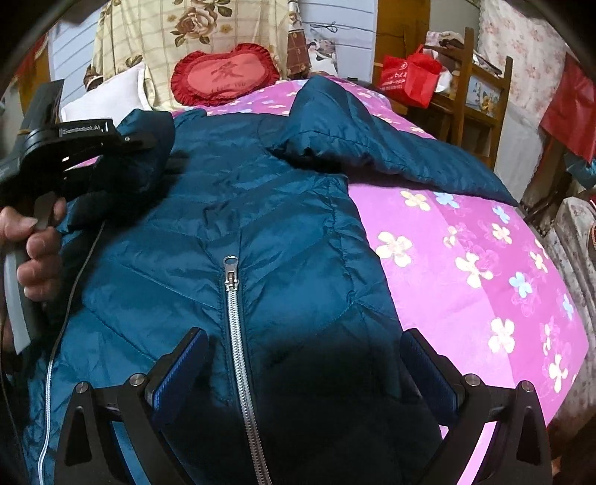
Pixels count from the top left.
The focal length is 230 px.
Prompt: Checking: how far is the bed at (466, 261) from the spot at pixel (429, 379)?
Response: Around 16.4 cm.

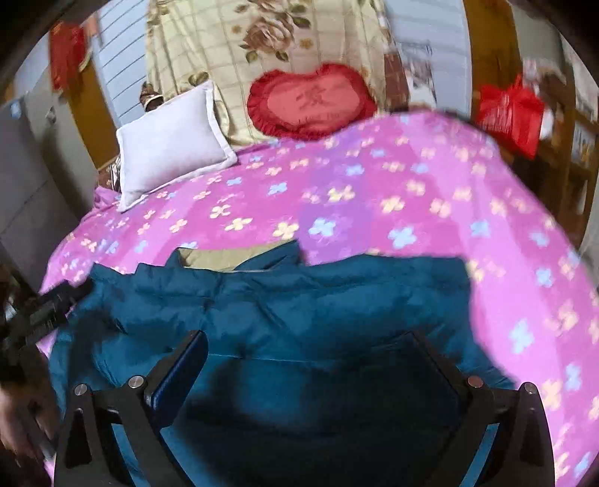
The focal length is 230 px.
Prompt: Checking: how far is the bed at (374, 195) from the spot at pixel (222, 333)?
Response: Around 31.1 cm.

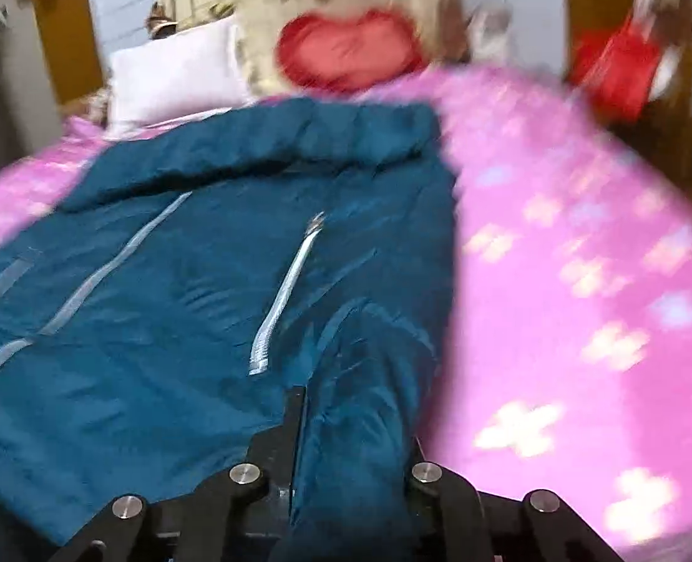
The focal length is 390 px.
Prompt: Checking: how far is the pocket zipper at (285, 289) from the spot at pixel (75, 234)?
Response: Around 29.4 cm.

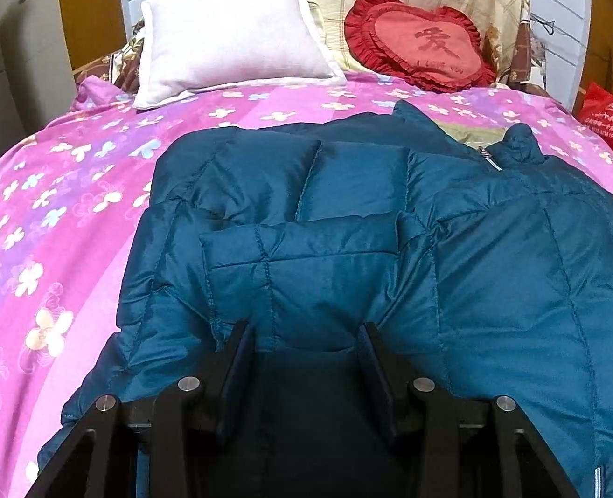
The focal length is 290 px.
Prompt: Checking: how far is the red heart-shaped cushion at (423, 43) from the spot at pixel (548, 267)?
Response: Around 75.8 cm.

